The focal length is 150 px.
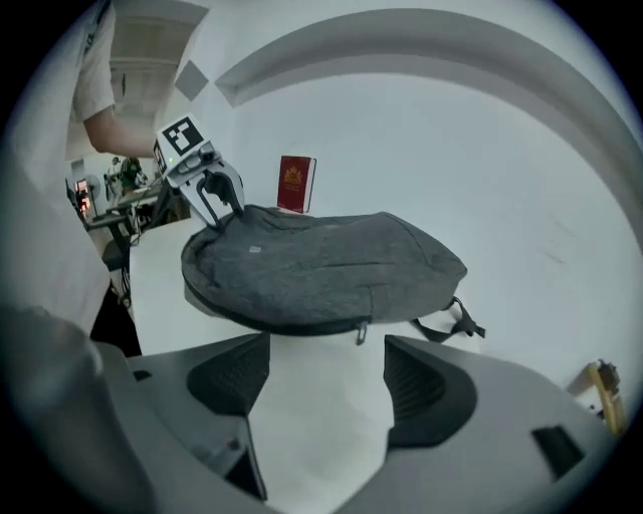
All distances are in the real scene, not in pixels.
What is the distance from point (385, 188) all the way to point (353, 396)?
522mm

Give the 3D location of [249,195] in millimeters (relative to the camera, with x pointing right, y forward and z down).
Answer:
(-434, 800, -376)

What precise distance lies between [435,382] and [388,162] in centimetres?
53.7

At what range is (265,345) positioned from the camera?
0.265ft

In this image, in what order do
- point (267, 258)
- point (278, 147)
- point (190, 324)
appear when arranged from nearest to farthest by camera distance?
point (190, 324), point (267, 258), point (278, 147)

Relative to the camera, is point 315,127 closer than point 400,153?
No

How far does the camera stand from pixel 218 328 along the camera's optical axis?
14.4 cm

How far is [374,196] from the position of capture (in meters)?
0.477

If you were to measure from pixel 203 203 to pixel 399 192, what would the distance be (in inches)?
20.01

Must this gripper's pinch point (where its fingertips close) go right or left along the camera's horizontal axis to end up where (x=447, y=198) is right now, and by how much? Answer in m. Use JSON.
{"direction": "right", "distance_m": 0.374}

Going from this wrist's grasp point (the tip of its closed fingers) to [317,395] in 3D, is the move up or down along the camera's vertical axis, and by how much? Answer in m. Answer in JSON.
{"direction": "down", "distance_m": 0.072}

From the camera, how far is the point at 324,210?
0.601 m

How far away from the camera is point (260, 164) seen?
679 mm

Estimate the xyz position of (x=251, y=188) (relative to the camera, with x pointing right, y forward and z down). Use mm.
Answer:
(-411, 773, -406)

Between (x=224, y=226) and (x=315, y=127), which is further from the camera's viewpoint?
(x=315, y=127)

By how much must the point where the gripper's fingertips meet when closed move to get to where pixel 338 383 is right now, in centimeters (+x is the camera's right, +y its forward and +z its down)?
(2.1, 1.5, 6.7)

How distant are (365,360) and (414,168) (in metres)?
0.505

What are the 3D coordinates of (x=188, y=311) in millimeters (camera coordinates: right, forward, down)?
(-170, 148, 66)

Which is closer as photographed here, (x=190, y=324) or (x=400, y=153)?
(x=190, y=324)

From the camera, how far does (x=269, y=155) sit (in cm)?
62.9

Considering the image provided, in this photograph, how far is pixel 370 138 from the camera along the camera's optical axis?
1.324 feet

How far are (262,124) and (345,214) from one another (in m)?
0.633

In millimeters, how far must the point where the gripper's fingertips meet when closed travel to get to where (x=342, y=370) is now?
70

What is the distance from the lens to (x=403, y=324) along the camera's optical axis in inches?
7.22

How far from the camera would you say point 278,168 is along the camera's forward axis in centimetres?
62.7

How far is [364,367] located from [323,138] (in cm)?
66.7

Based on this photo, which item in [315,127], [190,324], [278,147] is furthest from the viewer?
[278,147]
